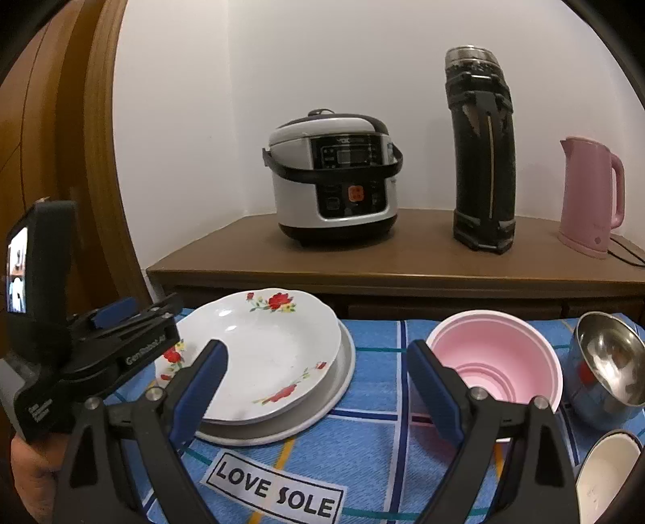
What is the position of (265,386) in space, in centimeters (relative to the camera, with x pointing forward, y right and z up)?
(20.3, -4.4, -10.0)

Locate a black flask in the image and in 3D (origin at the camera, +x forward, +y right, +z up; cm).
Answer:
[482, 161], at (25.6, 23.1, 15.7)

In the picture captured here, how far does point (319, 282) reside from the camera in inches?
12.05

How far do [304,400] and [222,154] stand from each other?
2.171 feet

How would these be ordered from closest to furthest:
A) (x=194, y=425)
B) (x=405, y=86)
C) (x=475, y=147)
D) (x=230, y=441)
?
1. (x=194, y=425)
2. (x=230, y=441)
3. (x=475, y=147)
4. (x=405, y=86)

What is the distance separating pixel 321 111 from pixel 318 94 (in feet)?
1.046

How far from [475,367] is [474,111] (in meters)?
0.324

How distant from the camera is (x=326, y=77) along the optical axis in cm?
50.6

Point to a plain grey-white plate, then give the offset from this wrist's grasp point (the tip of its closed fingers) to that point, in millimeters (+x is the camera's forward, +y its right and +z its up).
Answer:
(323, 411), offset (36, 5, -65)

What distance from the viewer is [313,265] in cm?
33.0

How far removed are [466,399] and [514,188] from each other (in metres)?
0.375

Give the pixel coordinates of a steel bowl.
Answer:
(609, 363)

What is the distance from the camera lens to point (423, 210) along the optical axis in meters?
0.587

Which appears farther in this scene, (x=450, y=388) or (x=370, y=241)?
(x=370, y=241)

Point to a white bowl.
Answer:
(609, 480)

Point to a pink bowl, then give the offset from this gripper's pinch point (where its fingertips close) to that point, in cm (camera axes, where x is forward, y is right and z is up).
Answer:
[496, 359], offset (3.4, 15.7, -3.6)

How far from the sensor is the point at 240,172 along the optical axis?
690 millimetres

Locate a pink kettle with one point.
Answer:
(589, 198)

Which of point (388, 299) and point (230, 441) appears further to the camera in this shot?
point (388, 299)

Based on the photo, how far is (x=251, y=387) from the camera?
20.2cm

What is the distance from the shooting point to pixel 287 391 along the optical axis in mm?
164

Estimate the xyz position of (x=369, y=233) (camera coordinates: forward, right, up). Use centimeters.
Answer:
(36.4, 8.3, 6.4)

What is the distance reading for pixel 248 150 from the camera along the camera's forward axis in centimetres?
65.3
